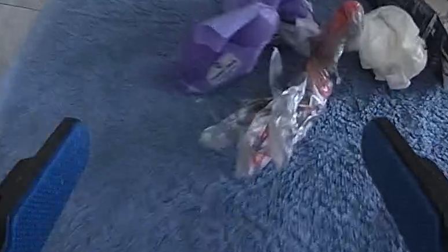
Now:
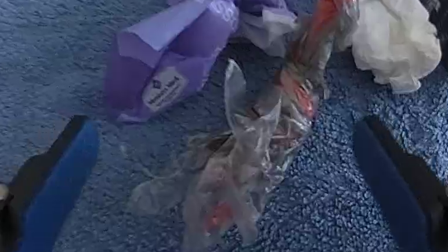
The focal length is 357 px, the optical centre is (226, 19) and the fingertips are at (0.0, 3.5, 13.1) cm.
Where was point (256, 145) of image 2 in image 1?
[289, 106]
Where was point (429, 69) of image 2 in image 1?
[417, 71]
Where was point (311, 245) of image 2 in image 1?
[322, 189]
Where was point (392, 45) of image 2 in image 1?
[388, 50]
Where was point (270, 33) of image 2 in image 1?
[300, 35]
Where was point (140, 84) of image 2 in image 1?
[207, 64]
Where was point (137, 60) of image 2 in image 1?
[206, 46]
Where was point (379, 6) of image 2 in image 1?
[380, 22]
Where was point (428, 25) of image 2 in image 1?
[417, 38]
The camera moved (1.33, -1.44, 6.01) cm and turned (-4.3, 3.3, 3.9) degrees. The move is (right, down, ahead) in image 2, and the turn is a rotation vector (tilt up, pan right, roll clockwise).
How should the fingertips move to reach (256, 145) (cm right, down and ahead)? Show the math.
In image 1: (289, 106)
Lens distortion: small
With the camera's turn undone = (289, 106) rotated by (4.3, -3.3, -3.9) degrees = (272, 74)
Disparity in y = 74 - 145 = -71 px
Pixels from centre = 74 - 19 = 55 px
Depth = (focal length * move down - pixels from centre * move ahead) / disparity = (357 * (-1.44) - 55 * 6.01) / (-71) = (-514.08 - 330.55) / (-71) = -844.63 / (-71) = 11.9 cm
Right of the camera: about 1.1 cm
Down from the camera: about 4.4 cm
From the fingertips = (right, down, depth) - fingertips = (1.1, 4.4, 11.9) - (0.0, 3.5, 13.1) = (1.1, 0.9, -1.2) cm
Between the fingers? yes
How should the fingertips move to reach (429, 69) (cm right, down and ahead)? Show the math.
In image 1: (417, 71)
Lens distortion: significant, but it mostly cancels in the depth
With the camera's turn undone = (417, 71) rotated by (4.3, -3.3, -3.9) degrees = (392, 31)
Disparity in y = 31 - 69 = -38 px
Pixels from centre = 31 - 19 = 12 px
Depth = (focal length * move down - pixels from centre * move ahead) / disparity = (357 * (-1.44) - 12 * 6.01) / (-38) = (-514.08 - 72.12) / (-38) = -586.2 / (-38) = 15.4 cm
Right of the camera: about 10.0 cm
Down from the camera: about 2.5 cm
From the fingertips = (right, down, depth) - fingertips = (10.0, 2.5, 15.4) - (0.0, 3.5, 13.1) = (10.0, -1.0, 2.3) cm
Between the fingers? no
